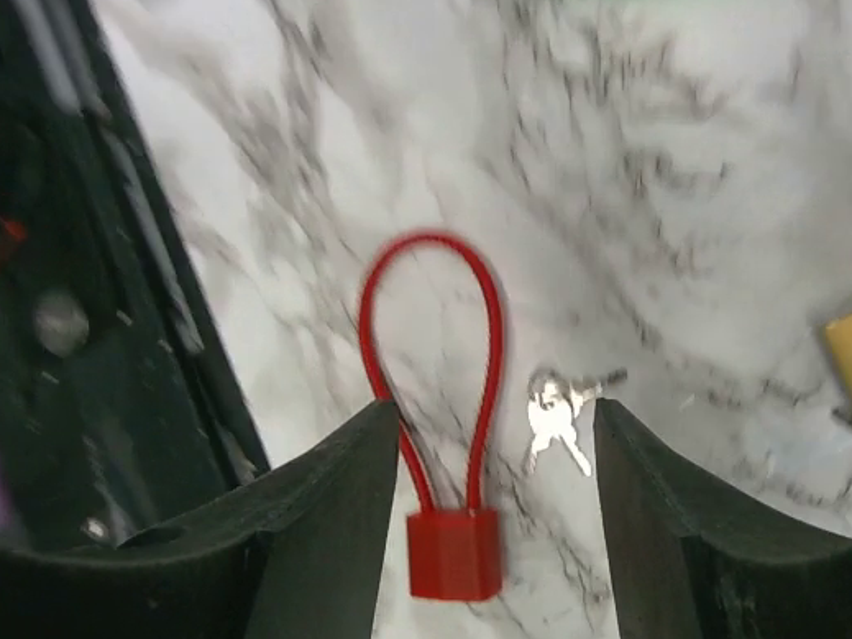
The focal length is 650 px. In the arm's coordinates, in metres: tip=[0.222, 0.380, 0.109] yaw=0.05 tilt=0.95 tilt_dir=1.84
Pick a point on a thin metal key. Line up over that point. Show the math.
Thin metal key: at (558, 399)
Where the gripper would land: (579, 394)
Offset right in the image ≈ -0.008 m
Offset up in the image ≈ -0.003 m
Image right, in the arm's axes = (cos(yaw), sin(yaw)) = (cos(0.05), sin(0.05)) = (0.999, 0.050)
Image up, in the arm's axes = (-sin(yaw), cos(yaw)) = (-0.050, 0.999)
Move = offset right · image right + offset up · image up = -0.008 · (0.999, 0.050) + (-0.003) · (-0.050, 0.999) = (-0.008, -0.003) m
Target = tip + move = (0.222, 0.380) + (-0.008, -0.003) = (0.214, 0.377) m
Length of the move = √((-0.008)² + (-0.003)²) = 0.009 m
Already lined up (within 0.02 m)? 0.009 < 0.02, so yes
